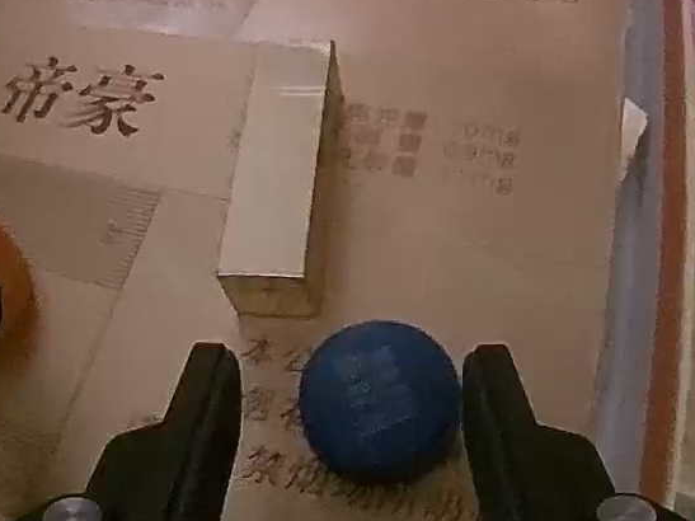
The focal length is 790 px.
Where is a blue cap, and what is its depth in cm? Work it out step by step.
Position in the image: (381, 395)
Opposite edges: (379, 320), (379, 482)
Span in the image = 482 − 320 = 162 px
Actual span ≈ 3.0 cm
Distance = focal length × actual span / span in the image = 790 × 3.0 / 162 = 14.6 cm
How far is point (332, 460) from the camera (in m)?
0.134
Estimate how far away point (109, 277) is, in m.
0.169
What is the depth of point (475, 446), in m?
0.104
